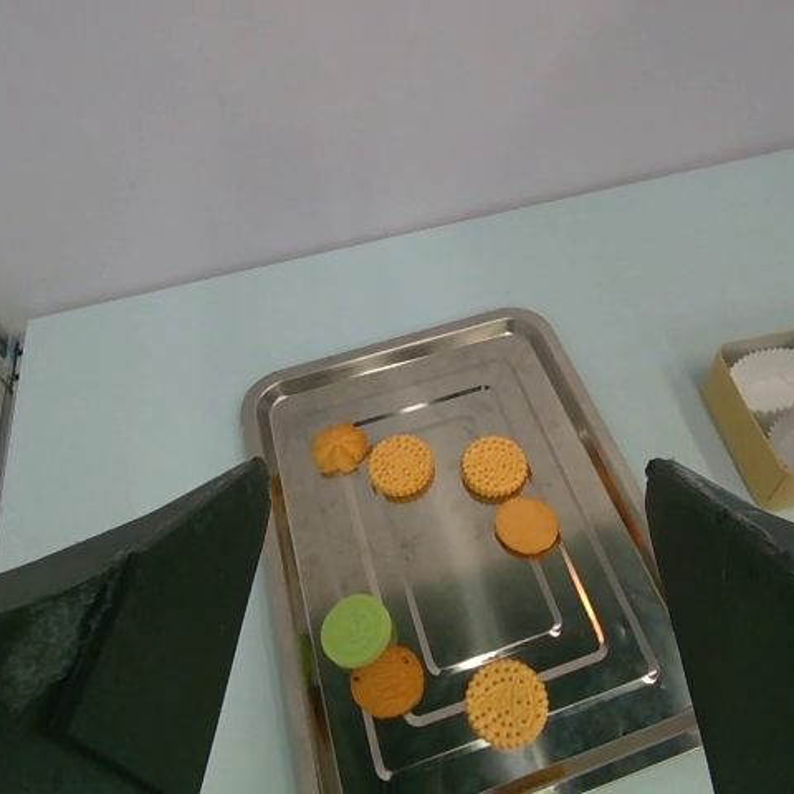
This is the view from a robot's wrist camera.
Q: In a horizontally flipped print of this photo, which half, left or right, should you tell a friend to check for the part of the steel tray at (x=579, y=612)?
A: left
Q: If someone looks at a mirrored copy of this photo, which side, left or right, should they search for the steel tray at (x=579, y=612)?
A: left
